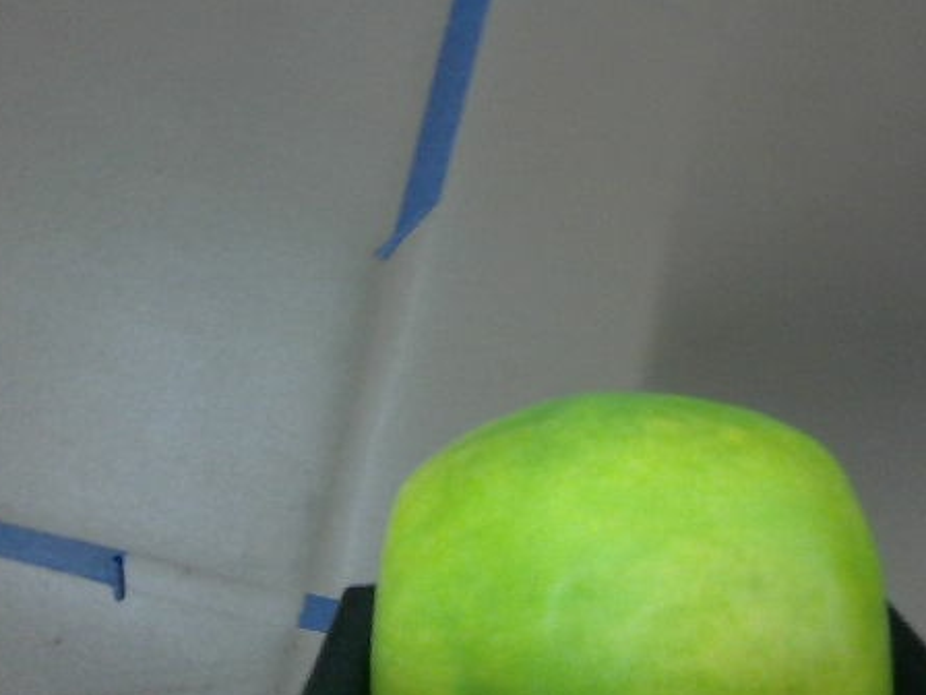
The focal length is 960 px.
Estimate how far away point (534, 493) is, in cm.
13.9
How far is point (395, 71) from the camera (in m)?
0.259
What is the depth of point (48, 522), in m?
0.266
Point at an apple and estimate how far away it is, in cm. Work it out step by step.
Position in the image: (629, 586)
Endpoints: (379, 583), (881, 583)
Size in the image = 881 - 379 = 502 px
True size ≈ 7.4 cm
Distance from the camera = focal length × true size / size in the image = 960 × 7.4 / 502 = 14.2 cm
